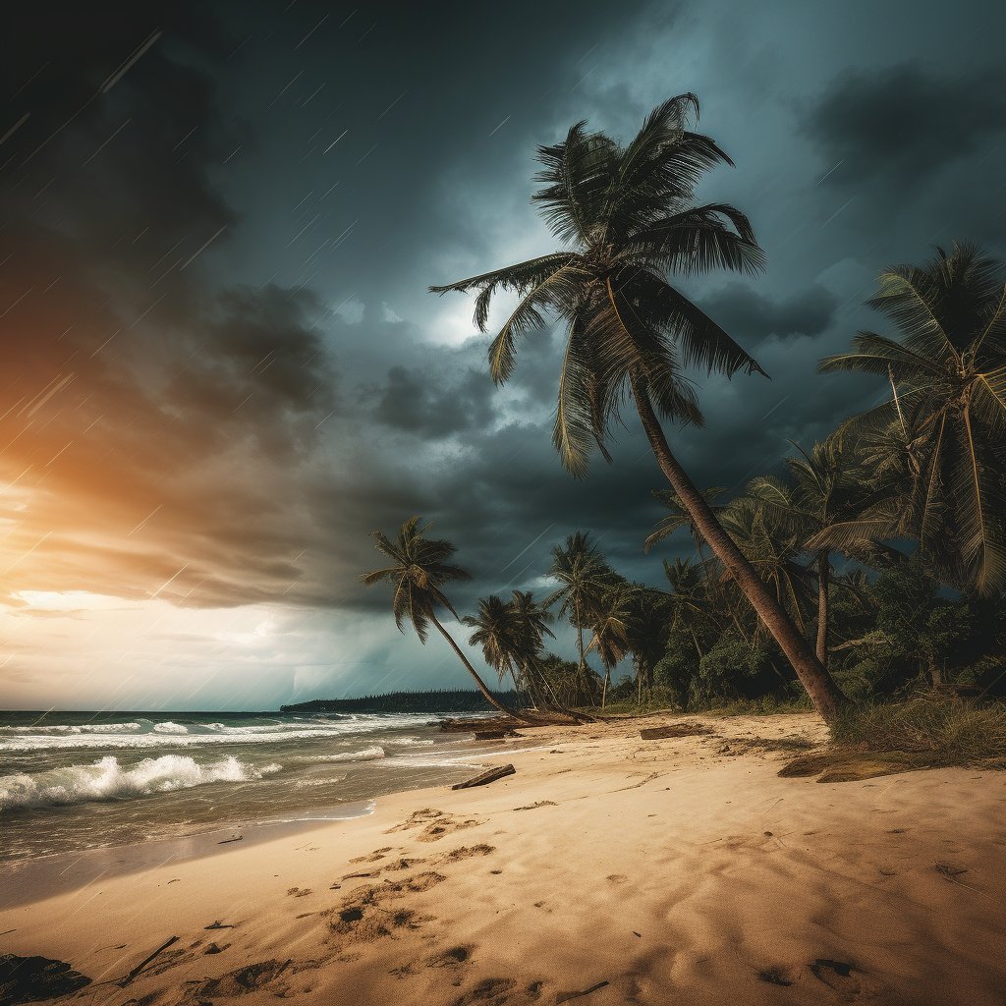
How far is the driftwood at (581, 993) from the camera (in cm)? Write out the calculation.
Endpoints: (555, 1000), (607, 980)
Physical size: about 22.6 cm
Size in the image = sqrt((607 - 555)^2 + (1000 - 980)^2) = 56 px
Focal length: about 470 px
Depth = focal length * physical size / size in the image = 470 * 22.6 / 56 = 189.7 cm
